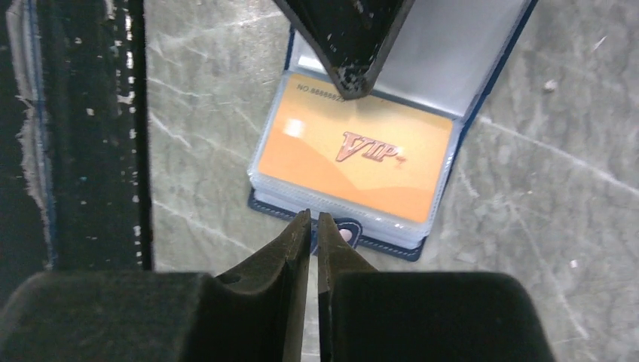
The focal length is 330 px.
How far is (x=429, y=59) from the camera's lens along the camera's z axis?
0.172 metres

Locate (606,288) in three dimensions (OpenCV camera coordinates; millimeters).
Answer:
(157, 61, 181)

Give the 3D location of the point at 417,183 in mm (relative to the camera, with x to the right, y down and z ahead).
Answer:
(45, 2, 160)

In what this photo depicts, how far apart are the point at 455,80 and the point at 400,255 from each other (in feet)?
0.331

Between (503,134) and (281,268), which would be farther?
(503,134)

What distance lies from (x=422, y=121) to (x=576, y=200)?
9.8cm

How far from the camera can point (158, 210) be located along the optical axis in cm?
20.5

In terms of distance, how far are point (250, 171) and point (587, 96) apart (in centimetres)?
17.7

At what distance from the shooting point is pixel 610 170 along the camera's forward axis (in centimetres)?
17.1

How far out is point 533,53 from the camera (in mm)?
166

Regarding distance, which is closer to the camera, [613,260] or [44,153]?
[613,260]

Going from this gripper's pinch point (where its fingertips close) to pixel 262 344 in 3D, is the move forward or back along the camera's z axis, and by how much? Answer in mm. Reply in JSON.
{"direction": "back", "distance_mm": 93}

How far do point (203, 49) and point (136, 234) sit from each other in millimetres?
124

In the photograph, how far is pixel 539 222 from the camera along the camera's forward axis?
179mm

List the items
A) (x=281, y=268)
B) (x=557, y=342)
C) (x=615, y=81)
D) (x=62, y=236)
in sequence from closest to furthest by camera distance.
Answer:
1. (x=281, y=268)
2. (x=615, y=81)
3. (x=557, y=342)
4. (x=62, y=236)

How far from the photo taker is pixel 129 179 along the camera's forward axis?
203mm

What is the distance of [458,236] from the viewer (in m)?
0.186

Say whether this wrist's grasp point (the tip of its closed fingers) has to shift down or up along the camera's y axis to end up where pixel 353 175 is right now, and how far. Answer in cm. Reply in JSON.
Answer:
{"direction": "up", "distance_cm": 2.1}

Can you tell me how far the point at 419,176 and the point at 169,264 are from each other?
16.5cm

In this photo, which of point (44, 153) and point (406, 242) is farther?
point (44, 153)

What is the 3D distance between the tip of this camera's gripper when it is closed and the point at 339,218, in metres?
0.027

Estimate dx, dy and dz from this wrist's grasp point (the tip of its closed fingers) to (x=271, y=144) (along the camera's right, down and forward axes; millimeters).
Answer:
(-21, -36, 16)

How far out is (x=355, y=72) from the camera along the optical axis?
129 millimetres

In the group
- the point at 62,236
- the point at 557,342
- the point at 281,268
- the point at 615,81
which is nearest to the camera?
the point at 281,268

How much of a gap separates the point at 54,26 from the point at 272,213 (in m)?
0.170

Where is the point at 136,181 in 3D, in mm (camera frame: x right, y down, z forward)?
(-118, 1, 203)

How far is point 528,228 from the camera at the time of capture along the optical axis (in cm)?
18.0
